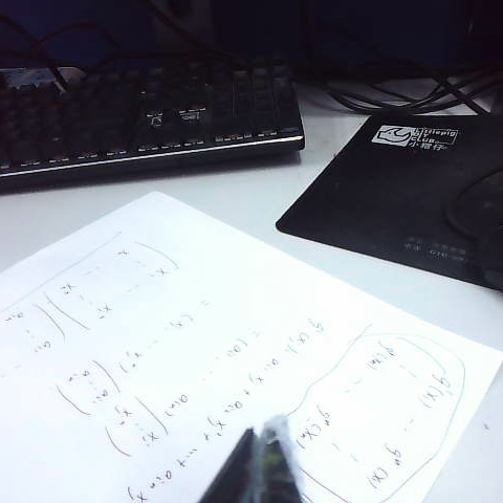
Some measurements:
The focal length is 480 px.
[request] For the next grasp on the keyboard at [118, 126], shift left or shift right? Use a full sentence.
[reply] Relative to the gripper, the keyboard at [118, 126] is on the left.
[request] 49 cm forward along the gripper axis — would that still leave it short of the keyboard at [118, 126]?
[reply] No.
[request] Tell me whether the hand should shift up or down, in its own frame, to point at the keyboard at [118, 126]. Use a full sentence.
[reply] To aim directly at the keyboard at [118, 126], the end effector must shift, in its own frame, down.
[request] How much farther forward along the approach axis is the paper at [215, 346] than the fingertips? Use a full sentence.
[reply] In the pointing direction, the distance still to close between the jaws and the paper at [215, 346] is 5.3 in.
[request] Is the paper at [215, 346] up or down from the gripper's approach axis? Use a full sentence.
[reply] To aim directly at the paper at [215, 346], the end effector must shift, in its own frame, down.
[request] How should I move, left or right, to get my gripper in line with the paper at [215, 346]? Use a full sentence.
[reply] In this image, the paper at [215, 346] sits on the gripper's left.
